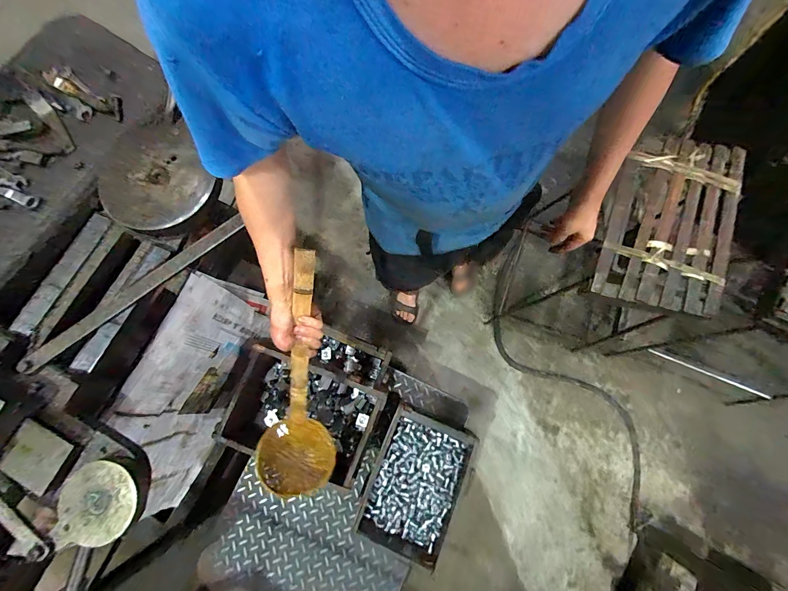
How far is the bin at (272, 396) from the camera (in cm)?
86.2
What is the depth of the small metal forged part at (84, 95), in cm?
62.5
